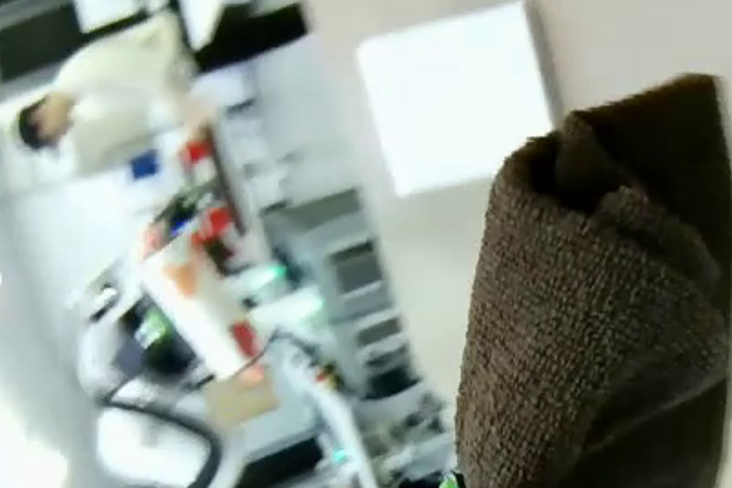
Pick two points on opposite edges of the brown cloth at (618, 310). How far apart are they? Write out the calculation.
True span ≈ 5.2 cm
Opposite edges: (472, 299), (730, 319)
Span in the image = √((730 - 472)² + (319 - 299)²) = 259 px
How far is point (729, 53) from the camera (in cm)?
27.2
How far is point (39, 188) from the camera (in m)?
4.928
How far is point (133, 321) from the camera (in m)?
0.641
